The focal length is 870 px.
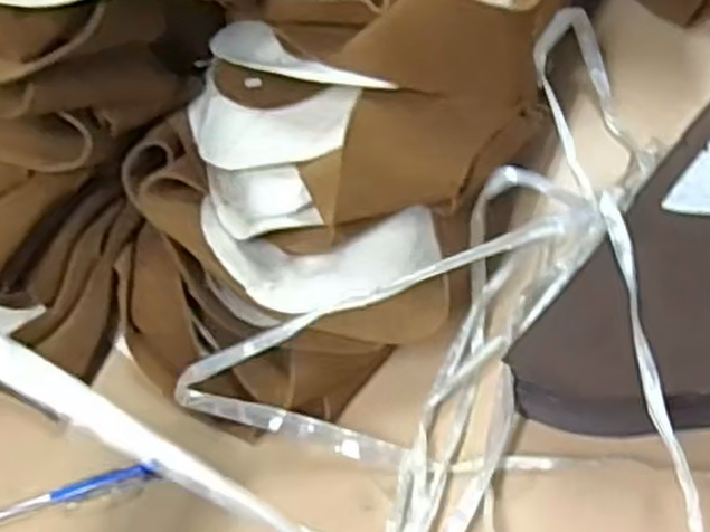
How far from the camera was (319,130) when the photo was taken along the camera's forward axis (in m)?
0.46

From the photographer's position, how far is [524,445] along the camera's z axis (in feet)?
1.49

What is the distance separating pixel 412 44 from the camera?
42.4cm

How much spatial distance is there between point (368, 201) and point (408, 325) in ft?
0.23

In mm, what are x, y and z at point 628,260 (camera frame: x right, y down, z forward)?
(134, -2, 409)

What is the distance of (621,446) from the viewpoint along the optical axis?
438mm

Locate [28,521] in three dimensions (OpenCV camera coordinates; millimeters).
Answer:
(-150, 124, 487)

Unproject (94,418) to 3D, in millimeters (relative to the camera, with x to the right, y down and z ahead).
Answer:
(-67, 41, 268)

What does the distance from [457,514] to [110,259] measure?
0.760ft

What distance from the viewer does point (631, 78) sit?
0.55 m

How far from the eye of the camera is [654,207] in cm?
41.9

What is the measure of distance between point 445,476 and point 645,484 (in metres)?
0.10

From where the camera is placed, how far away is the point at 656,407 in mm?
383

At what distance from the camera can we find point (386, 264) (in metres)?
0.45

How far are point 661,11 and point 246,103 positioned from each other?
0.913 feet

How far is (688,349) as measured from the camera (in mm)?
393

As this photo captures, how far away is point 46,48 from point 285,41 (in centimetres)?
11.1
